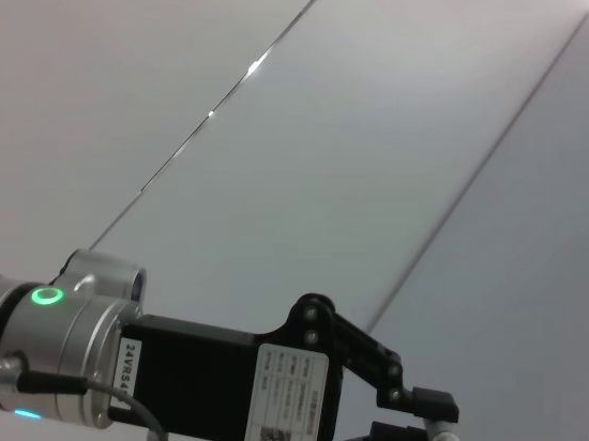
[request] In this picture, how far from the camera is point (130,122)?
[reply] Estimated at 751 millimetres.
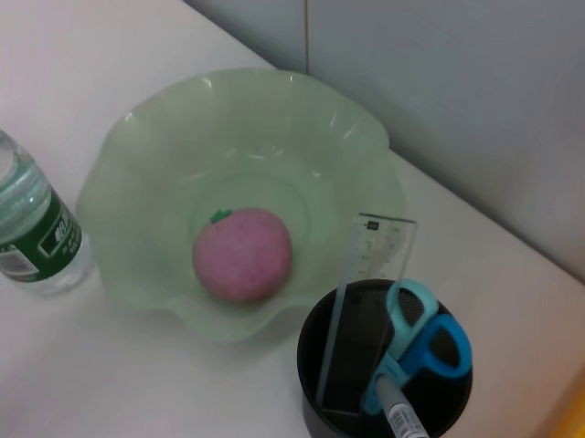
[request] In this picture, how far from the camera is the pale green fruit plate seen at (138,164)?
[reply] Estimated at 405 millimetres.
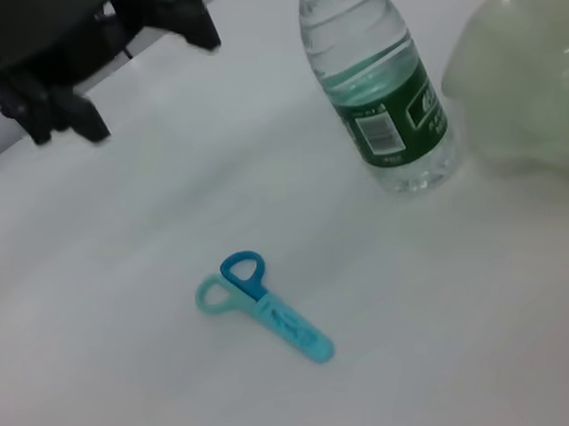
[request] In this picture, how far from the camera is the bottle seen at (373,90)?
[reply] Estimated at 450 millimetres.
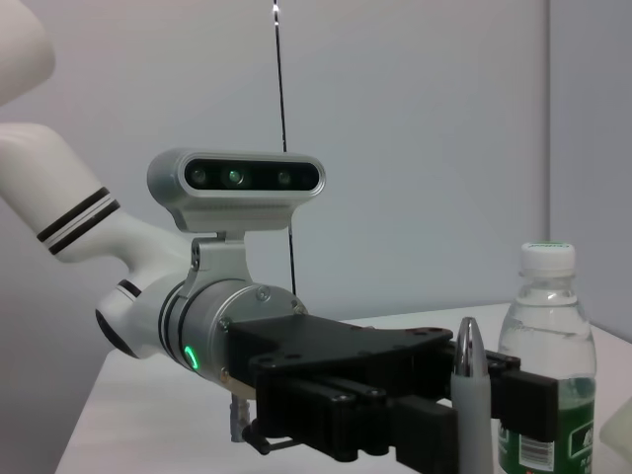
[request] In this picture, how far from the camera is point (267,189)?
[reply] Estimated at 300 millimetres.
